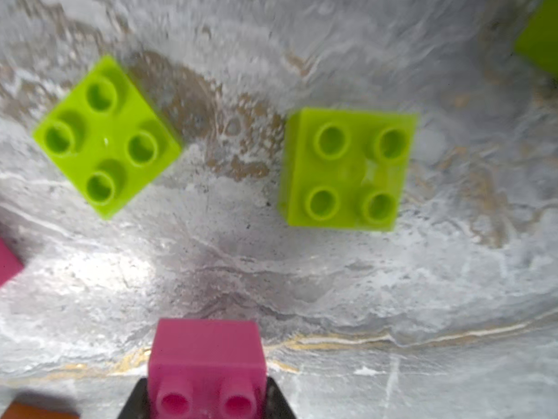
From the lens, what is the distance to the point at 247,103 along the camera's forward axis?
0.10 metres

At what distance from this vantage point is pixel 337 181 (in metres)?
0.10

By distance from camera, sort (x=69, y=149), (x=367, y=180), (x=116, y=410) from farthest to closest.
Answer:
(x=116, y=410), (x=367, y=180), (x=69, y=149)

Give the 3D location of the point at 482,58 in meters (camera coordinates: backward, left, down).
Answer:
(-0.115, -0.061, -0.044)

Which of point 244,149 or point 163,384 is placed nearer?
point 163,384

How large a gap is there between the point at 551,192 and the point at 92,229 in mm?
163

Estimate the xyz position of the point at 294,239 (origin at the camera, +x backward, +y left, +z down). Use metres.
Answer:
(-0.117, -0.004, 0.010)

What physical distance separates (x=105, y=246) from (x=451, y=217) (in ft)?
0.41

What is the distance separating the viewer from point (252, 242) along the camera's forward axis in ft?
0.38

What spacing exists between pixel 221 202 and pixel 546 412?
0.528ft

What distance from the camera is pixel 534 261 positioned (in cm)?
13.7

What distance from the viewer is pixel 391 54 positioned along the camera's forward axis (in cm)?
10.9

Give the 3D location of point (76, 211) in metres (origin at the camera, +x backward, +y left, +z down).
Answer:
(-0.098, 0.073, 0.001)

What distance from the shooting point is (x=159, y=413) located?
0.242ft

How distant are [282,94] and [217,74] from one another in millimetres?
22

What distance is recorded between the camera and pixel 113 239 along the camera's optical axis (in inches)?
4.06

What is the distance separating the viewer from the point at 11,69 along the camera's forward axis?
85 mm

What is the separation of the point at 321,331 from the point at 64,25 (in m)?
0.14

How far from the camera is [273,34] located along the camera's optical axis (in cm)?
10.0

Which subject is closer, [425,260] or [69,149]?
[69,149]

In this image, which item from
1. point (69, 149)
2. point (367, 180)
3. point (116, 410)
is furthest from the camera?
point (116, 410)

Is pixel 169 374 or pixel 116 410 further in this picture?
pixel 116 410

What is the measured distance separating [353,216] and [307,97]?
0.04 metres
